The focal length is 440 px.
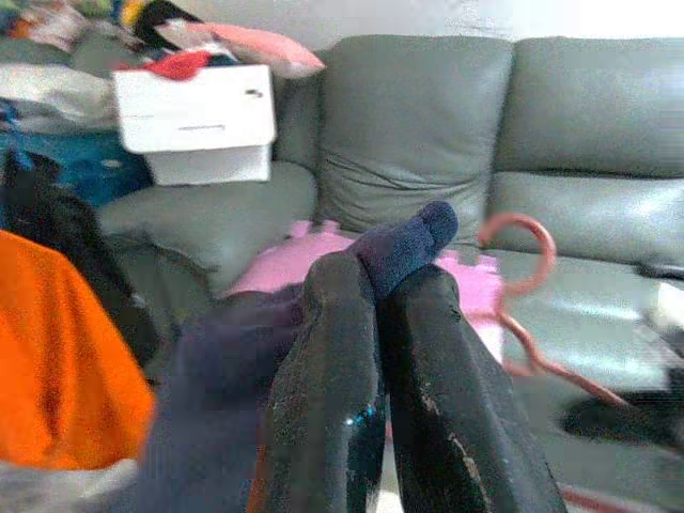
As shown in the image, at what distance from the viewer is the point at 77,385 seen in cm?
67.4

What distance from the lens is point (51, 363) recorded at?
65.0 centimetres

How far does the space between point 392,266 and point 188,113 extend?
3.428 feet

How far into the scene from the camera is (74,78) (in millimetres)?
1016

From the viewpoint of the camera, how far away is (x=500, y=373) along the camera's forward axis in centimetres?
6.5

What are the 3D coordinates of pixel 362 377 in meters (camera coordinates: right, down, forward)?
(0.002, 0.017, 0.060)

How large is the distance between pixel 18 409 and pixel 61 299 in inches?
6.89

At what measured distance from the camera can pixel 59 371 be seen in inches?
25.72

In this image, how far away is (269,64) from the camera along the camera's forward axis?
111.1 centimetres

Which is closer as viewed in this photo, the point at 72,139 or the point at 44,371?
the point at 44,371

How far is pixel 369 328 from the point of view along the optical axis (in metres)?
0.07

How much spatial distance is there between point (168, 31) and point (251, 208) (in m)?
0.56

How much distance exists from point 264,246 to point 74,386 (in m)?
0.48

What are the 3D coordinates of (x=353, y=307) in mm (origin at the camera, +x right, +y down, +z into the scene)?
(1, 9, 73)

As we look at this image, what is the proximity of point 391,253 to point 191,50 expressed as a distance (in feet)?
3.53

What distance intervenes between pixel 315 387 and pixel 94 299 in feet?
2.39

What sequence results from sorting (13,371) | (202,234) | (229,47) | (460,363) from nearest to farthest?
(460,363)
(13,371)
(202,234)
(229,47)

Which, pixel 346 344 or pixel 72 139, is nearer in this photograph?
pixel 346 344

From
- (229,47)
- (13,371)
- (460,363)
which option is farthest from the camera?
(229,47)

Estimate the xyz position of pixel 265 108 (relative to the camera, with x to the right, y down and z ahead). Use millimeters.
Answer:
(-193, -355, 1036)

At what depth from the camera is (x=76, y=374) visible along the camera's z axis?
0.67 metres

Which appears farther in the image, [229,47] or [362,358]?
[229,47]

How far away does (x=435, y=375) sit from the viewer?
61 millimetres
